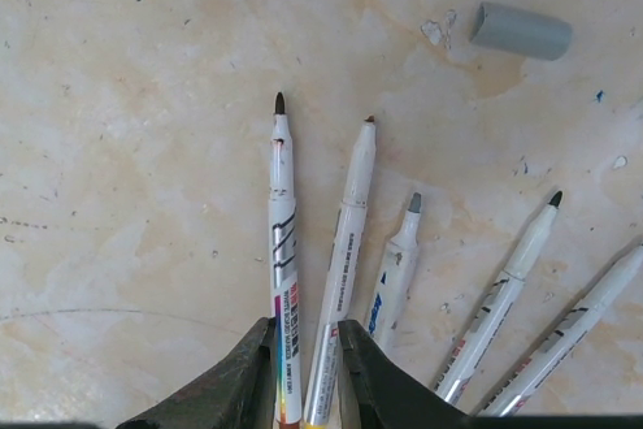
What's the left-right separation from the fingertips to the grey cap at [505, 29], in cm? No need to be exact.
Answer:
right by 6 cm
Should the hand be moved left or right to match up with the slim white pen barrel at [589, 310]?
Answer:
right
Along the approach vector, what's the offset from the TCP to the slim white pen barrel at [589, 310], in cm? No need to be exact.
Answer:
~3 cm
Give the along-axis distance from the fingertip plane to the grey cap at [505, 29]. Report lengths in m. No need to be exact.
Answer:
~0.08 m
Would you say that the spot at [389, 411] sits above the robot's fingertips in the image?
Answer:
no
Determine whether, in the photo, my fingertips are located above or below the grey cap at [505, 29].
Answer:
below
